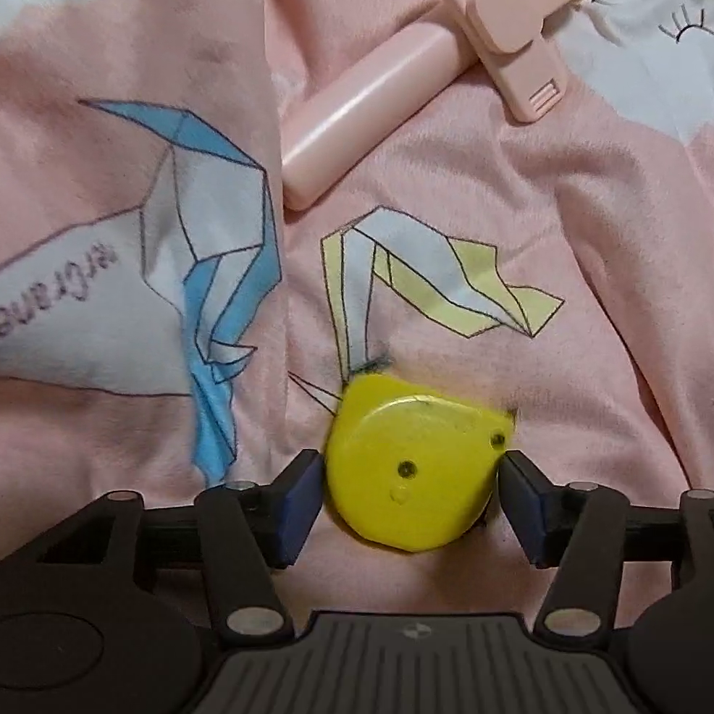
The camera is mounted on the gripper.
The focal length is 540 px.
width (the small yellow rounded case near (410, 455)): 2.0 inches
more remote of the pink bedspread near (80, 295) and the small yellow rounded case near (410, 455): the small yellow rounded case
